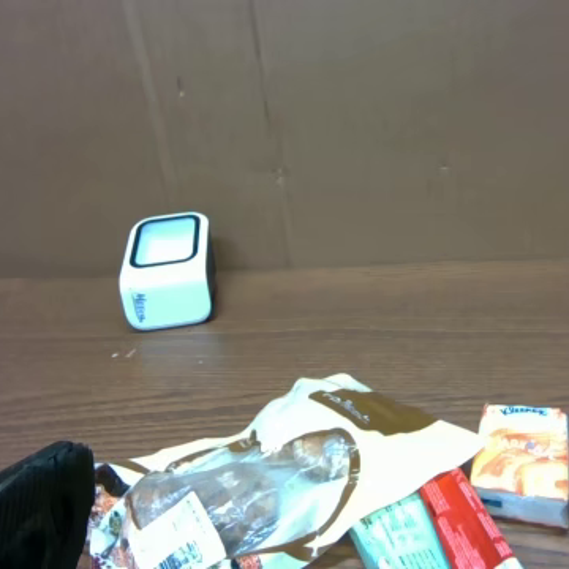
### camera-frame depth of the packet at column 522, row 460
29.5cm.

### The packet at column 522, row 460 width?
5.2cm.

